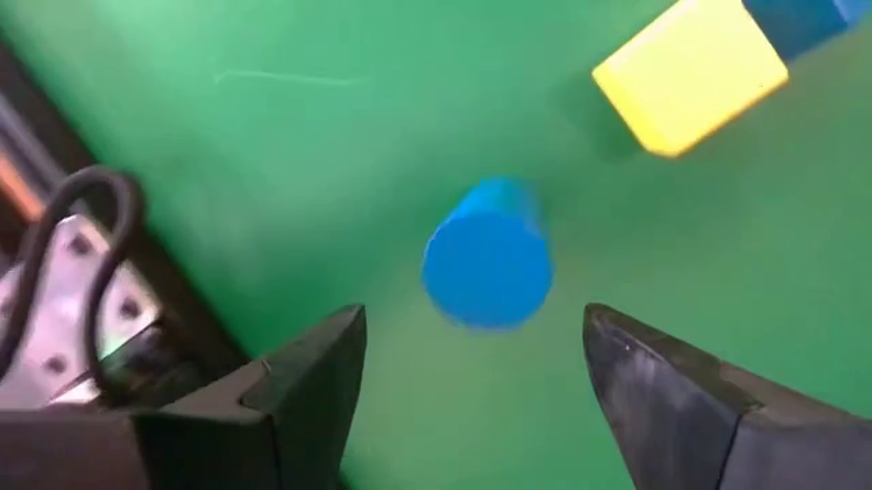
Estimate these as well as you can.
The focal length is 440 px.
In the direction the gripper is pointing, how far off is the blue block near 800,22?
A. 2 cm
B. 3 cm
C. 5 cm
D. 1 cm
B.
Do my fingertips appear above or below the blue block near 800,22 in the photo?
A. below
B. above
A.
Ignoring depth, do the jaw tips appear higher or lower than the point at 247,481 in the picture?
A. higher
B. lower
A.
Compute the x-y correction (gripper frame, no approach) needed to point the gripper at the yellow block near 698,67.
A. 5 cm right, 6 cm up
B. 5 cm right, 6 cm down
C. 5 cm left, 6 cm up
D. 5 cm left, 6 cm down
A.
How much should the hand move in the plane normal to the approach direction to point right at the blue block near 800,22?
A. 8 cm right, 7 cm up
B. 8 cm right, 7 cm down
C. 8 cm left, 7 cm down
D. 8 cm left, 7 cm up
A.
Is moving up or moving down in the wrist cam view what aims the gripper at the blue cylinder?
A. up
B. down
A.
